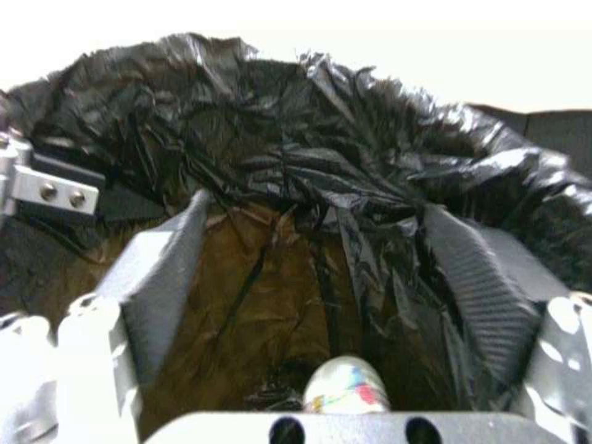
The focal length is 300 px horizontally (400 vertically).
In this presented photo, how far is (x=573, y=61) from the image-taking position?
354 mm

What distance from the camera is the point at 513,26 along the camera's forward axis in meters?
0.342

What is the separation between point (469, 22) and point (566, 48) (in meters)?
0.112

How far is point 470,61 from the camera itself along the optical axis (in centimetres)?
37.2

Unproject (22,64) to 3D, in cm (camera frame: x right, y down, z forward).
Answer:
(-43.0, -17.9, 47.5)

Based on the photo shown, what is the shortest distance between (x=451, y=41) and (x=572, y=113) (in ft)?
0.569

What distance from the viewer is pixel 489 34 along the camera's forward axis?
0.352 metres

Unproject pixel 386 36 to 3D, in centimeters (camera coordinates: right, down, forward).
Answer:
(11.3, -17.0, 37.8)

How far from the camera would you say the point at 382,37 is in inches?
14.96

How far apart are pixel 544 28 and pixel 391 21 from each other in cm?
16.6

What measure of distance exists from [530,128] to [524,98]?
3.6 centimetres

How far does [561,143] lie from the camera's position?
15.43 inches

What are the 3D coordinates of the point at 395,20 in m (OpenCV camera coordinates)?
(0.121, -0.181, 0.370)

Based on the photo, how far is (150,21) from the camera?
0.442 metres

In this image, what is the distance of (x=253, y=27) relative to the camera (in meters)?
0.410

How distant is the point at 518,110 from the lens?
387mm

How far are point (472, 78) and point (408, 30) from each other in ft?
0.308
